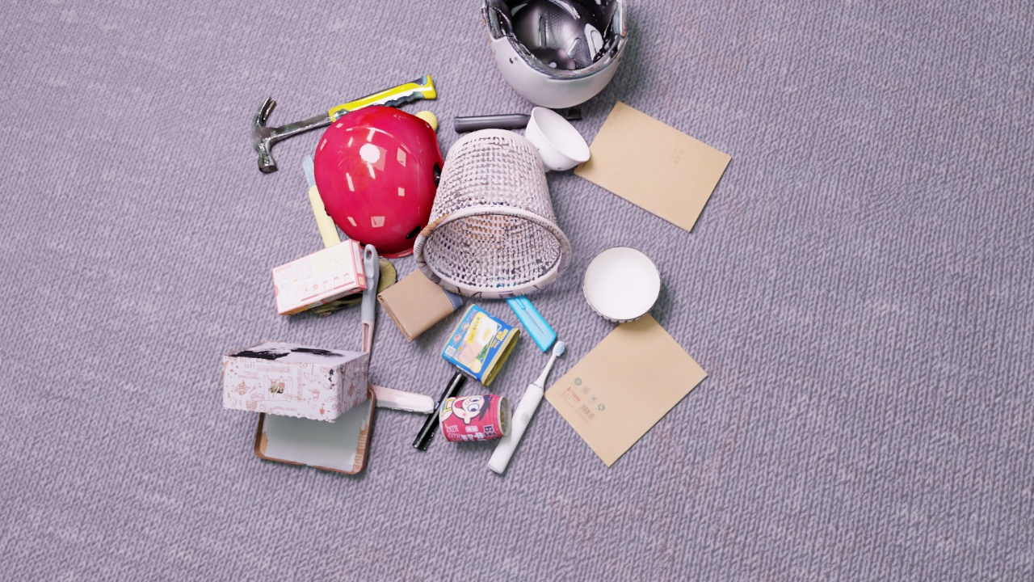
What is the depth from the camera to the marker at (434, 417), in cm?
113.9
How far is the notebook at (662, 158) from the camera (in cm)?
121.0
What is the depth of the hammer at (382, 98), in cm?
126.1
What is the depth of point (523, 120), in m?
1.223
